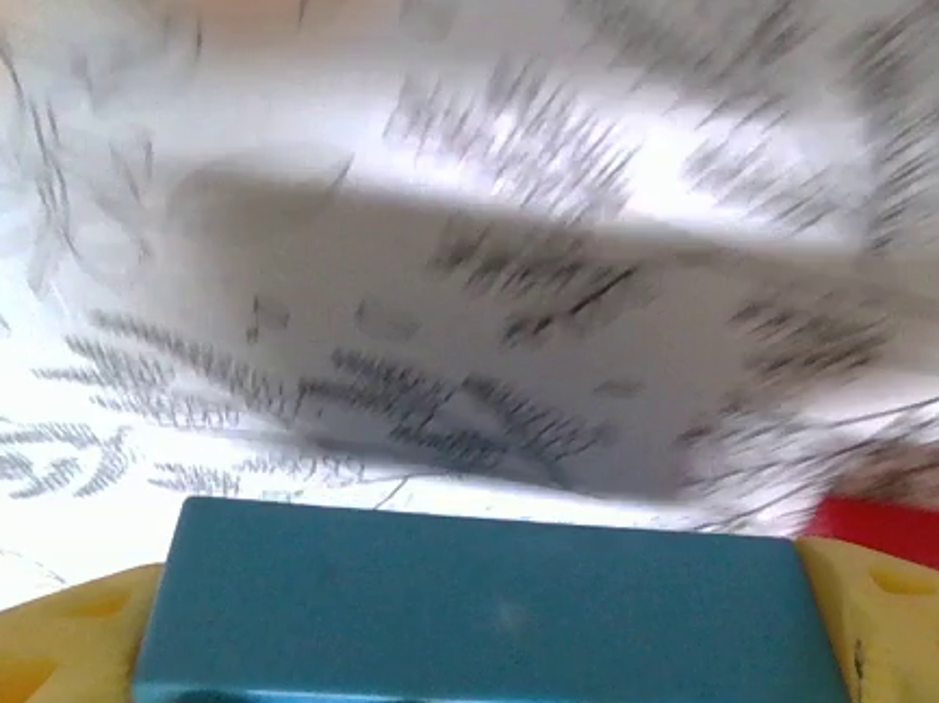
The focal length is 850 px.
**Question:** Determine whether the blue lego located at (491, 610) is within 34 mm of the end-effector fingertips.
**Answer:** yes

